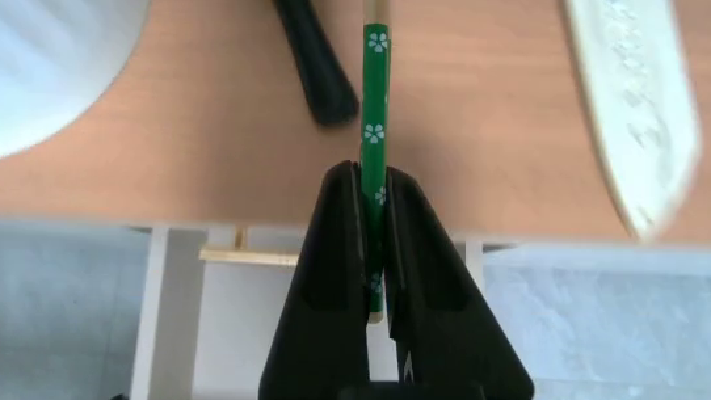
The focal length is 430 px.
(1) How far apart are the point at (240, 218) and the point at (605, 75) in real space, point to point? No need to be exact.
Solution: 8 in
(2) Tell me if the point at (533, 181) is nearer to the camera than 20 in.
Solution: Yes
(3) Next, the distance between the white blade seen at (630, 87) and the point at (280, 165). No need to be exact.
Solution: 8 in
(4) How far from the camera would you say the white blade seen at (630, 87) is? No need to be exact.
Solution: 9 in
(5) What's the range from the camera to the point at (538, 293)? No need to be exact.
Solution: 38 in
(6) What's the depth to the point at (209, 46)? No need to be exact.
Solution: 9 in
(7) What distance is there between the point at (538, 293) and the point at (198, 167)? No need to be exact.
Solution: 36 in
